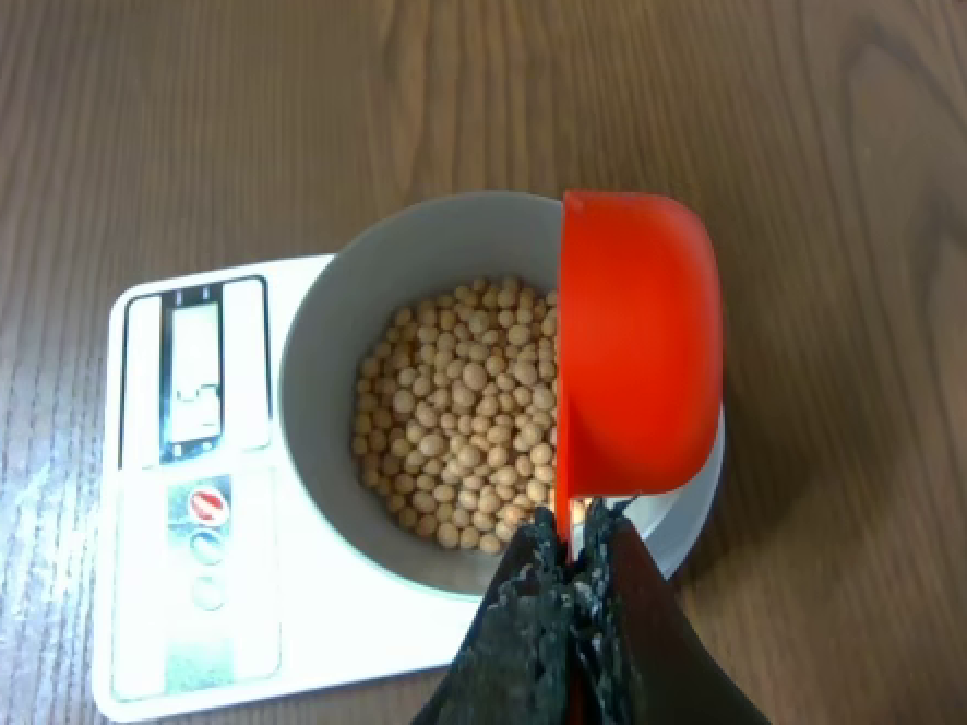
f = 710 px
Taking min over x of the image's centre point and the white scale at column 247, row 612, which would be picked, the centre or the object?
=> The object
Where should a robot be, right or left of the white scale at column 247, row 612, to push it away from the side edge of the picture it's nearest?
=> Left
